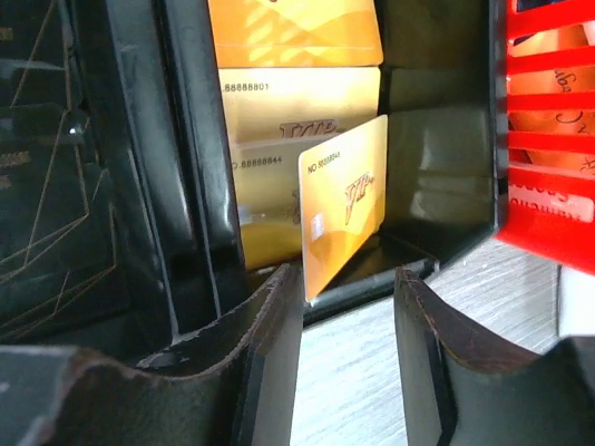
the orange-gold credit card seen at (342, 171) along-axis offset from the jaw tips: 1.8in
